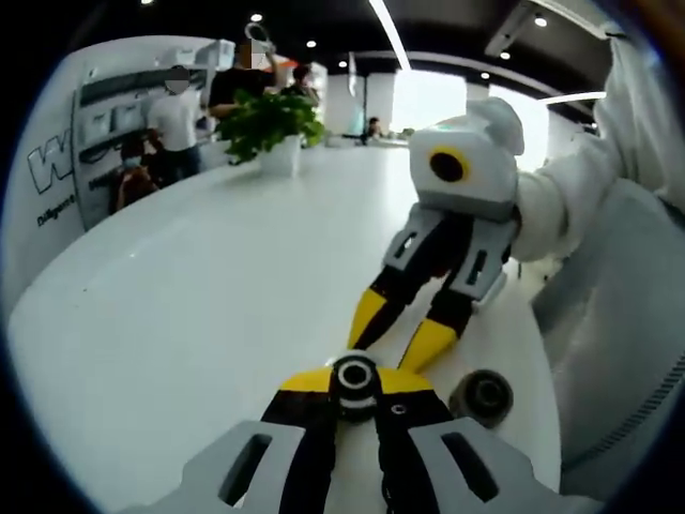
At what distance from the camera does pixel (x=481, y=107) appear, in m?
0.105
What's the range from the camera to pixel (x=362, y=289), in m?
0.214
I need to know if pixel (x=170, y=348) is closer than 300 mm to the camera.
yep
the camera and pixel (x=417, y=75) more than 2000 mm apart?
yep
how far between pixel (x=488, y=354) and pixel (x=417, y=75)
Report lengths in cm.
538.8
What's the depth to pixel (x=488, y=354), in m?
0.146
